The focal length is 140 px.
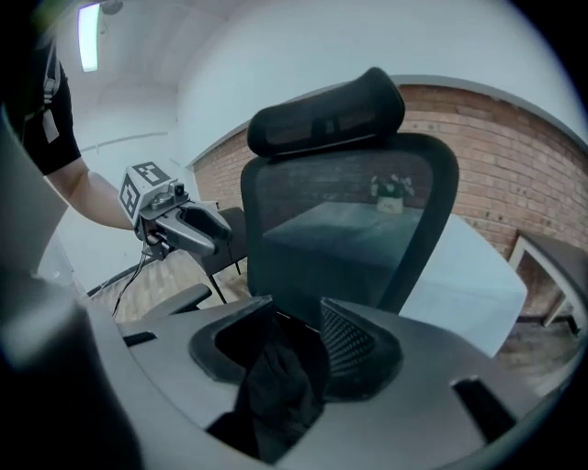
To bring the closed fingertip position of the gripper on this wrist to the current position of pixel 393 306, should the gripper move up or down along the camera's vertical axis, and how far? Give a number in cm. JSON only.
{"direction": "down", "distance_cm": 10.4}

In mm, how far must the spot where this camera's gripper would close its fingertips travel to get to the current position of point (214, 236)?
189

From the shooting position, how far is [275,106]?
0.273 metres

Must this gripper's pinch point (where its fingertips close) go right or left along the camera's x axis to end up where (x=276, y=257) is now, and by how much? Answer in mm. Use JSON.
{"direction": "left", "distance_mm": 46}

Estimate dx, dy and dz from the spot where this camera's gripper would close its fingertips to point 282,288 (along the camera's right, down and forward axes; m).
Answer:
(-0.029, 0.113, 0.293)

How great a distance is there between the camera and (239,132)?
43.74 inches

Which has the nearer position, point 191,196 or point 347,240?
point 347,240

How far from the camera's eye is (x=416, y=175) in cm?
17.4

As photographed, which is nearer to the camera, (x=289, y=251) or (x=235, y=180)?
(x=289, y=251)

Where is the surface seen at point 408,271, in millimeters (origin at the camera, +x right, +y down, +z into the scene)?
(216, 72, 217)

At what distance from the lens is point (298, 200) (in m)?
0.325

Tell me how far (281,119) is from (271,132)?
0.129 feet

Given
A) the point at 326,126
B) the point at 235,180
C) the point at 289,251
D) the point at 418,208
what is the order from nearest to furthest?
the point at 418,208 < the point at 326,126 < the point at 289,251 < the point at 235,180

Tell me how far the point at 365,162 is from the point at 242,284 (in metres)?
1.436

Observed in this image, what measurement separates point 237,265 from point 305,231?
137.8 centimetres

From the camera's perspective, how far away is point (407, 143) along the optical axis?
0.169 m

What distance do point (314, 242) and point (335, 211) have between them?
87 millimetres

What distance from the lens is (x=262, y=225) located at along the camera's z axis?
40.2 cm

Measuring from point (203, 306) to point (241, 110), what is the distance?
5.496 ft

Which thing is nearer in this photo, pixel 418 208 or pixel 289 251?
pixel 418 208

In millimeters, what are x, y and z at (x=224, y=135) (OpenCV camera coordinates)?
(-647, -905, 1056)

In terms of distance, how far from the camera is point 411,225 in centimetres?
19.8

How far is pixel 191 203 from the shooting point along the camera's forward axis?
0.216m

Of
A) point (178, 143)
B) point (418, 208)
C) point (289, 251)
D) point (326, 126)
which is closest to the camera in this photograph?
point (418, 208)

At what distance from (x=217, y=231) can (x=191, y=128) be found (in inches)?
87.16

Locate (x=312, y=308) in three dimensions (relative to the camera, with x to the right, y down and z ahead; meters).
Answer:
(0.049, 0.205, 0.349)

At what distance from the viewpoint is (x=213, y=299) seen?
1.115 m
